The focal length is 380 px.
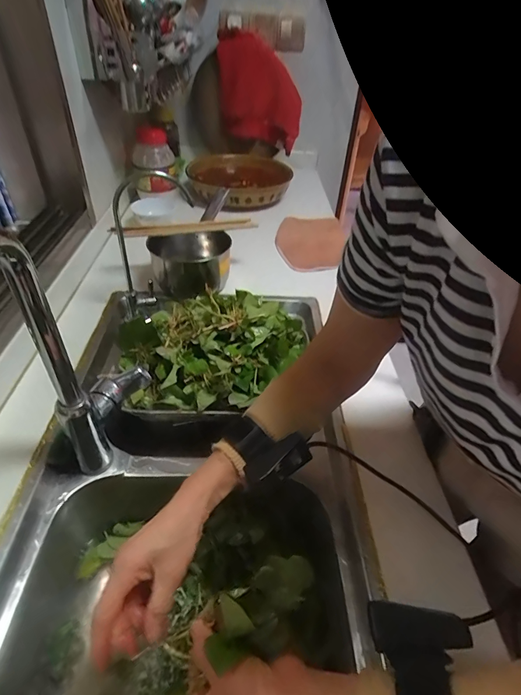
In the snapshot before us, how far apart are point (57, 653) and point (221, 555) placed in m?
0.21

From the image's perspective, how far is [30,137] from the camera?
789 mm

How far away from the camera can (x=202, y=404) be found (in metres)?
0.57

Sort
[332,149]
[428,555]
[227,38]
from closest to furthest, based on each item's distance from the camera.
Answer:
[428,555]
[227,38]
[332,149]

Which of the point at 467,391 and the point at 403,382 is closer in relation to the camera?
the point at 467,391

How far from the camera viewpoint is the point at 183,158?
136.1cm

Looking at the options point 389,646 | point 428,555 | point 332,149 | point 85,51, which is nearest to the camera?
point 389,646

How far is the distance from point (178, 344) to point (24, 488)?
0.28 m

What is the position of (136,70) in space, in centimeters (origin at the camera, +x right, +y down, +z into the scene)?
(-26.2, -58.6, 81.5)

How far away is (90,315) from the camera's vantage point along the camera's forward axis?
79.3cm

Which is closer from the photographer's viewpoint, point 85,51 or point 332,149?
point 85,51

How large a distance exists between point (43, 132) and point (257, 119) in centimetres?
63.5

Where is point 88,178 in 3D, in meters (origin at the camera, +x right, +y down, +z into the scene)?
(-0.377, -0.372, 0.846)

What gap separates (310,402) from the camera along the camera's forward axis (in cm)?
41.3

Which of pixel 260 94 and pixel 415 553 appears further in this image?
pixel 260 94

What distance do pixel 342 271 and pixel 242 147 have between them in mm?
1009

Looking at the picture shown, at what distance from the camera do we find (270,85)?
1.17m

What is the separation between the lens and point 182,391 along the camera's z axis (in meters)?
0.59

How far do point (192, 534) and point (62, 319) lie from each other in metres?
0.53

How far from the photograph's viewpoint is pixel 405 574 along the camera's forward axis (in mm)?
429

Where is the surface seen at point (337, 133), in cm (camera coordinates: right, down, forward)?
(28.7, -80.1, 144.3)

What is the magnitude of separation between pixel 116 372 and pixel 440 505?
1.786 ft

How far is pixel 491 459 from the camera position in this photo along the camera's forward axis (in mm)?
291
